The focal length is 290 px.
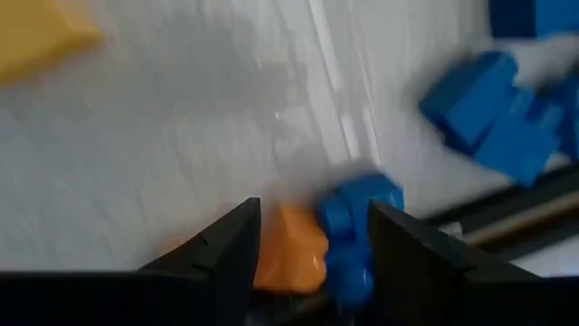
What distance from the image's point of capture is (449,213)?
25.0 centimetres

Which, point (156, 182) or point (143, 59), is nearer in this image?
point (143, 59)

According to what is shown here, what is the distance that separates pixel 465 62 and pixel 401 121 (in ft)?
0.191

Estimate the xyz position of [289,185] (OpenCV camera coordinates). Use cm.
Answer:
(0.1, 1.7, 21.5)

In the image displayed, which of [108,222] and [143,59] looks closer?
[143,59]

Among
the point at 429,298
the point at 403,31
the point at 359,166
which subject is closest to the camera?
the point at 429,298

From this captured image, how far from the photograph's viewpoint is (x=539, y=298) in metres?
0.043

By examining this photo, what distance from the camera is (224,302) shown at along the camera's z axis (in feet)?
0.216

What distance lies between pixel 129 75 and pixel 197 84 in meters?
0.038

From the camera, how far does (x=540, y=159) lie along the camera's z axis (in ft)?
0.696

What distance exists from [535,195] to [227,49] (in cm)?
28.4

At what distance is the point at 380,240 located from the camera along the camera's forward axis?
0.098 meters

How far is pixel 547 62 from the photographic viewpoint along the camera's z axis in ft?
0.715

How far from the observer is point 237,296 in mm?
75

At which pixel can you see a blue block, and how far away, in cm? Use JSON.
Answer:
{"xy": [352, 230], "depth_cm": 20.5}

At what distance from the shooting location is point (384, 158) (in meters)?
0.222

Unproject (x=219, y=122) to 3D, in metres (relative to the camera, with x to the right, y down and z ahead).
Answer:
(-0.044, -0.025, 0.188)

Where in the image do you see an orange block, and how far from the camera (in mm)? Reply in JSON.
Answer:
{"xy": [289, 249], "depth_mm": 190}

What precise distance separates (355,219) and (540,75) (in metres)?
0.181
